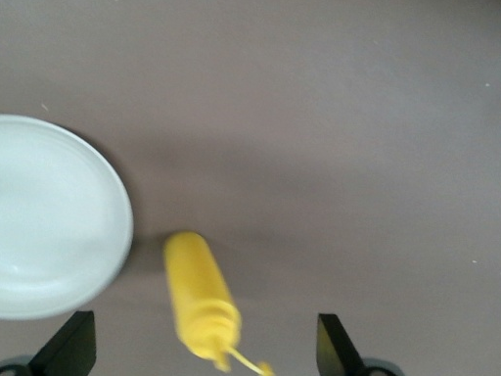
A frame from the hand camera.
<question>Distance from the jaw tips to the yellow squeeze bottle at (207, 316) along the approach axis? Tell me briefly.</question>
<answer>0.113 m in the pointing direction.</answer>
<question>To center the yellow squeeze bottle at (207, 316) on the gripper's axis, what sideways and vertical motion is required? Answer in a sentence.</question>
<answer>Move 0.008 m left and 0.053 m down.</answer>
